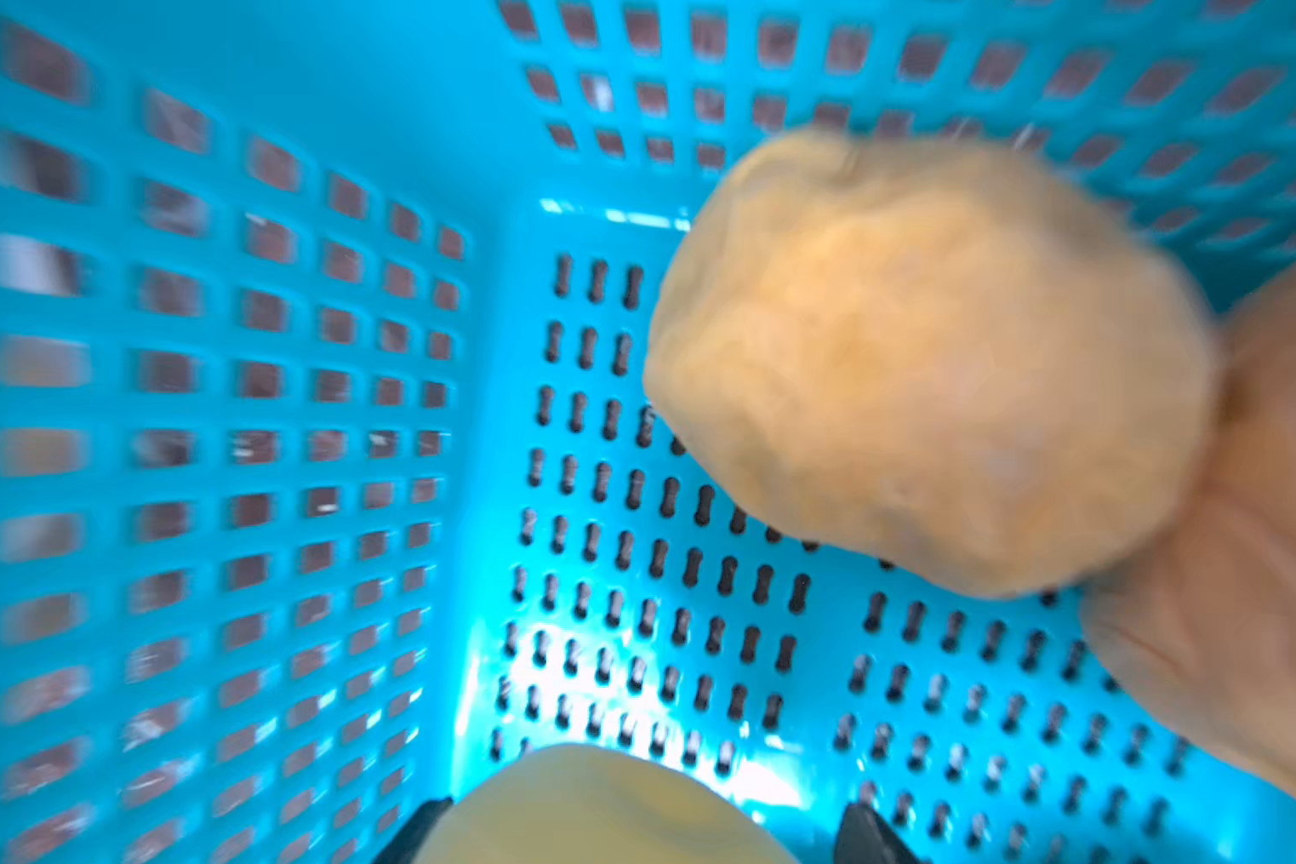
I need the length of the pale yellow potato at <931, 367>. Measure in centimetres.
8.4 cm
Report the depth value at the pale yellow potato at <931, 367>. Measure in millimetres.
78 mm
